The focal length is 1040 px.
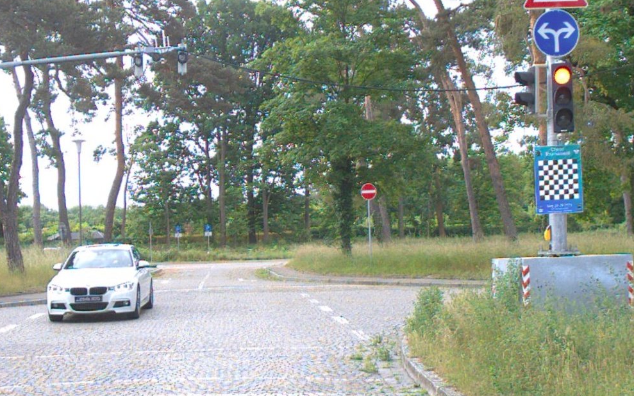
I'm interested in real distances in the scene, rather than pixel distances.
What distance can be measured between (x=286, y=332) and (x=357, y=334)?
1204 millimetres

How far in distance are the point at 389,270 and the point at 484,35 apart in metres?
10.2

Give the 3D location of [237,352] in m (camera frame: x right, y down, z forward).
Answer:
(-1.09, 2.01, 14.03)

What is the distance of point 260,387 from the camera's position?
10800 millimetres

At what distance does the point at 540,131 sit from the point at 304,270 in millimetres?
13848

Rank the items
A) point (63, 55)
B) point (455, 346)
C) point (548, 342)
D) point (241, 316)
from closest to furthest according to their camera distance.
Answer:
1. point (548, 342)
2. point (455, 346)
3. point (241, 316)
4. point (63, 55)

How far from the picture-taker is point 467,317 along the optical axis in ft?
38.6

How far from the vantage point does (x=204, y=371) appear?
12.0m

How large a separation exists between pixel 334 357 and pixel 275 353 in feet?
2.92

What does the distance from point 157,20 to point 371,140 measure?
2201 cm

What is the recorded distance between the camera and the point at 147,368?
40.7 feet

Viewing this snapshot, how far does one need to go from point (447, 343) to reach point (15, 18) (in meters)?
25.1

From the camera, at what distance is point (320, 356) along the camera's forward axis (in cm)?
1355

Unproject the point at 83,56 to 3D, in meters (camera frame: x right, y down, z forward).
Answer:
(-8.04, -4.65, 35.31)

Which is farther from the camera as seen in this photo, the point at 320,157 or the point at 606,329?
the point at 320,157

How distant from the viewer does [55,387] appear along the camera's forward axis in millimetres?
11148

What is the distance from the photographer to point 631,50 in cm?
4018

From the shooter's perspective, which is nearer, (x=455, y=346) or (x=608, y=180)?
(x=455, y=346)

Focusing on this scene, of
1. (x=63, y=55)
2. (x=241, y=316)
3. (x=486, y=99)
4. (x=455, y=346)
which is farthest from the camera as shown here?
(x=486, y=99)

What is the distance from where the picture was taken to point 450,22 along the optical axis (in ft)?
142

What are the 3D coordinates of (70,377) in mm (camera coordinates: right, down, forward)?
(-2868, 1988, 11829)

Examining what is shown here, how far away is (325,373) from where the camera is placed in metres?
11.9

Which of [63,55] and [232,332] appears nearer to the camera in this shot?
[232,332]
